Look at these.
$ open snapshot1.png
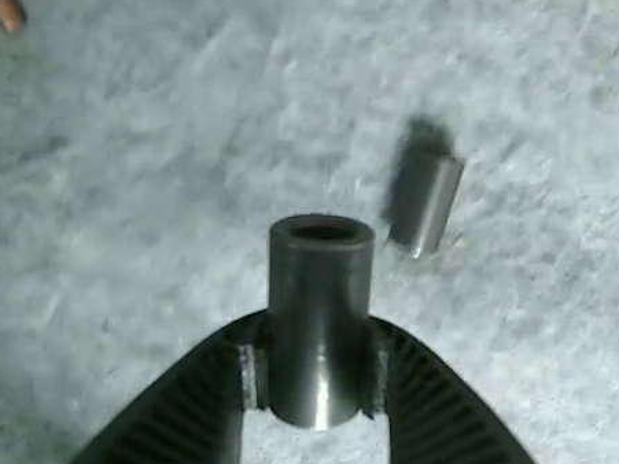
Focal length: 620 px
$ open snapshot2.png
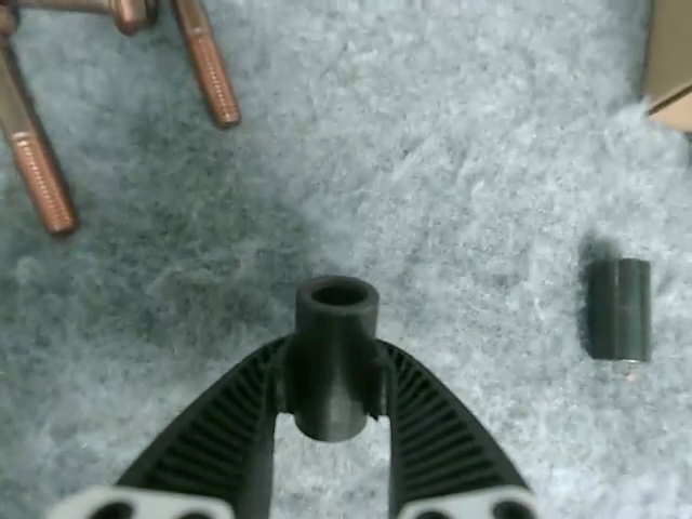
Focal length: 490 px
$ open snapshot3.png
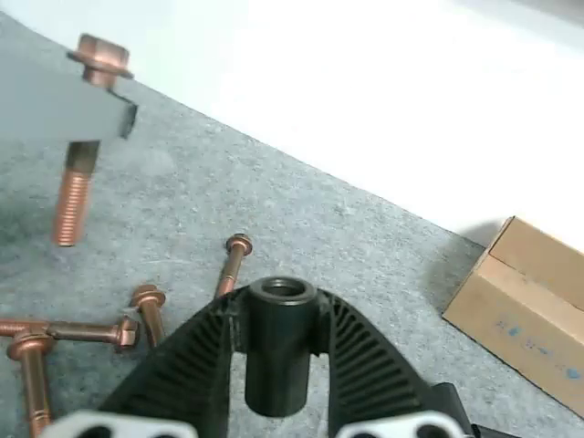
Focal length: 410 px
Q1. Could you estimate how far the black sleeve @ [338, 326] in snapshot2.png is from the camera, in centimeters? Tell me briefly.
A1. It's 10.1 centimetres away.

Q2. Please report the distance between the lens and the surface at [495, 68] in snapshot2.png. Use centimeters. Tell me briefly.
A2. Its depth is about 18.2 centimetres.

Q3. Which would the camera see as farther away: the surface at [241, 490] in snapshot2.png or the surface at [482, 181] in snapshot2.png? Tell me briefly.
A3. Looks like the surface at [482, 181] in snapshot2.png.

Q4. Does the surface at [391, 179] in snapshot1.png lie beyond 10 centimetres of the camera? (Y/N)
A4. Y

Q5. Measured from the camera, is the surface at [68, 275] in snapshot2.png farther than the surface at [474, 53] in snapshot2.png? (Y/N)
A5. N

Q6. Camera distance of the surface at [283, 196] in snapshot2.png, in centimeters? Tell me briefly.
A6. 15.9 centimetres, roughly.

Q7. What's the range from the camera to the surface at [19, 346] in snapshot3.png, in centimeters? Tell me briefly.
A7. It's 19.8 centimetres away.

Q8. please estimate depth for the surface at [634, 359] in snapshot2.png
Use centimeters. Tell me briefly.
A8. Roughly 15.7 centimetres.

